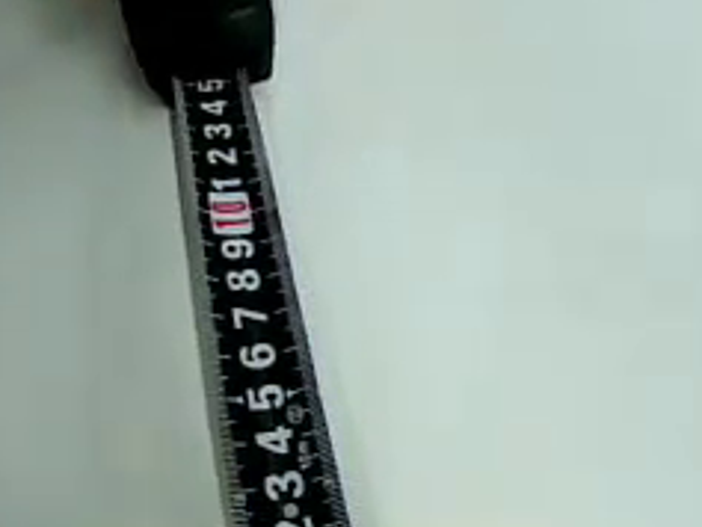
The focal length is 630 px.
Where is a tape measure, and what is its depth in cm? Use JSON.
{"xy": [285, 495], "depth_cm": 11.8}
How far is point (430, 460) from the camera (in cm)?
13.8
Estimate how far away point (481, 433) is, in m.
0.140
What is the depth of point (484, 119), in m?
0.178
